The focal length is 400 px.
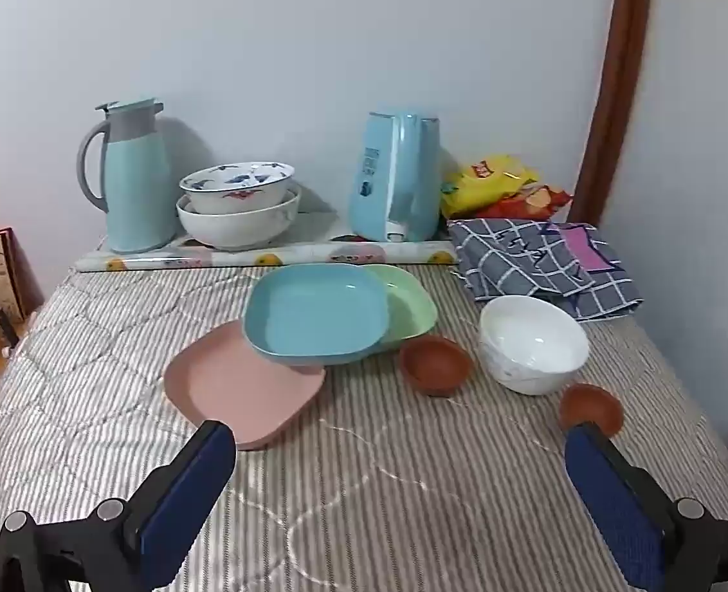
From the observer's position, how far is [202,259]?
530 millimetres

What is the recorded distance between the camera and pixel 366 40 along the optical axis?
557 millimetres

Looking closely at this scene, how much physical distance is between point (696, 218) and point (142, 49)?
3.165 feet

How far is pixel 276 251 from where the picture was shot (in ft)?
1.778

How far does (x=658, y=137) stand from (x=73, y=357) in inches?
37.86

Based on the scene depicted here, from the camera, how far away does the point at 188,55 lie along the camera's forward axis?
0.526m

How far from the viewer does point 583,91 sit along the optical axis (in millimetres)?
626

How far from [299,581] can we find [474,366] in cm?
28.3

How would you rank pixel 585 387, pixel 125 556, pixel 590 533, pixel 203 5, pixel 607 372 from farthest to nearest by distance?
pixel 203 5 → pixel 607 372 → pixel 585 387 → pixel 590 533 → pixel 125 556

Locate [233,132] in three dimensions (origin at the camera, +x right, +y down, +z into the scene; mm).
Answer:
(-229, -280, 617)

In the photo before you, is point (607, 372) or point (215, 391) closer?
point (215, 391)

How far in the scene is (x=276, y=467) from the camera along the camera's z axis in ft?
0.996

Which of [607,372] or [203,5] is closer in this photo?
[607,372]

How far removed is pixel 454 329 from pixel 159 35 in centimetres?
66.5

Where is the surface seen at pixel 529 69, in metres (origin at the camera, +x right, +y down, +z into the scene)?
(0.295, -0.427, 0.600)

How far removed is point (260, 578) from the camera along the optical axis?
0.226m

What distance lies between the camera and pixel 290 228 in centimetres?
64.8

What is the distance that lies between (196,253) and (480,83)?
553mm

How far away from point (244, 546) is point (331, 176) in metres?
0.598

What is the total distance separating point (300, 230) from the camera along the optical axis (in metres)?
0.646

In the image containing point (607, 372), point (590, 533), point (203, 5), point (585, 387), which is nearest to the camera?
point (590, 533)

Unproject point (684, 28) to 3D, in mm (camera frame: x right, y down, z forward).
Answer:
(531, -477, 388)

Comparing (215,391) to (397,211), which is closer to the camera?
(215,391)
